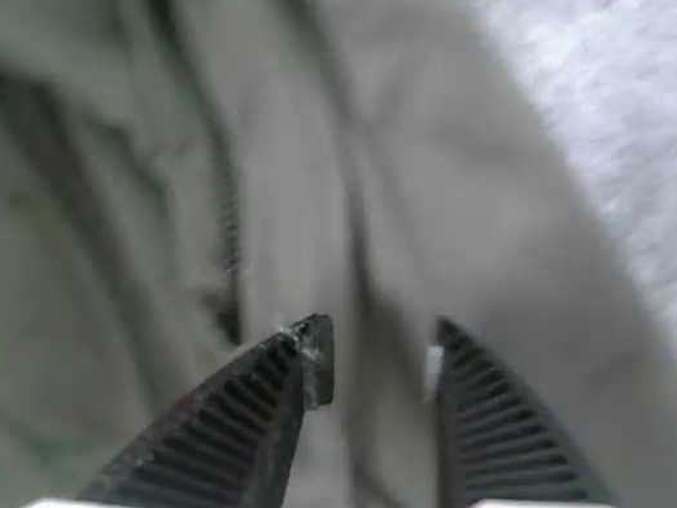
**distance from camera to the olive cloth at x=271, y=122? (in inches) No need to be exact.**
6in.

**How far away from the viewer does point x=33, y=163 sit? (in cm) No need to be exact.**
15cm.

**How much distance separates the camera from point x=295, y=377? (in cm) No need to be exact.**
11cm.

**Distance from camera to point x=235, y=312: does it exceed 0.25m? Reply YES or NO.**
NO.

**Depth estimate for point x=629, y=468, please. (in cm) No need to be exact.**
15cm.

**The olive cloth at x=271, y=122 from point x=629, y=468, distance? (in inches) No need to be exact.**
5in.

